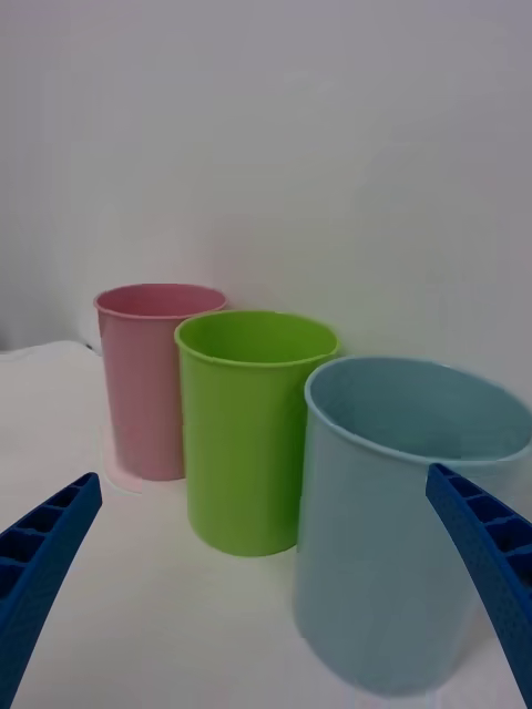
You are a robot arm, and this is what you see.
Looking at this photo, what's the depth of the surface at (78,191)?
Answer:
0.820 m
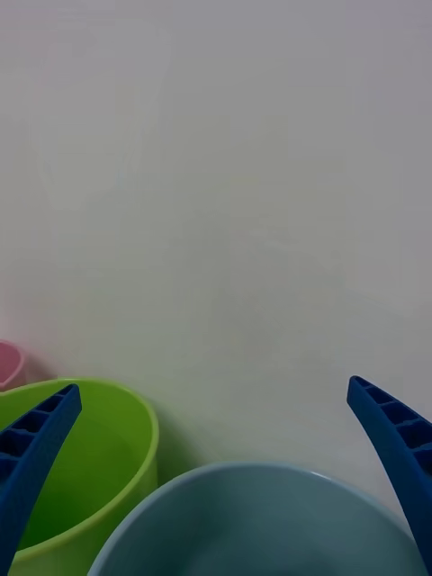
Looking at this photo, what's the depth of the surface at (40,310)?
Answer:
0.380 m
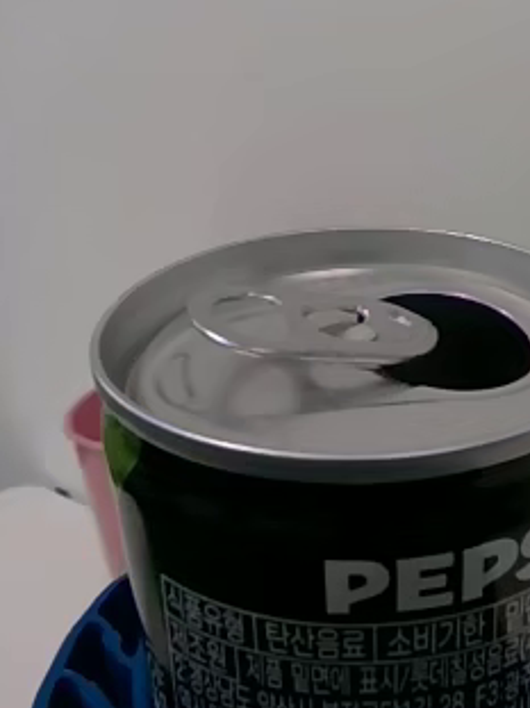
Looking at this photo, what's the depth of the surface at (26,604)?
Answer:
0.805 m
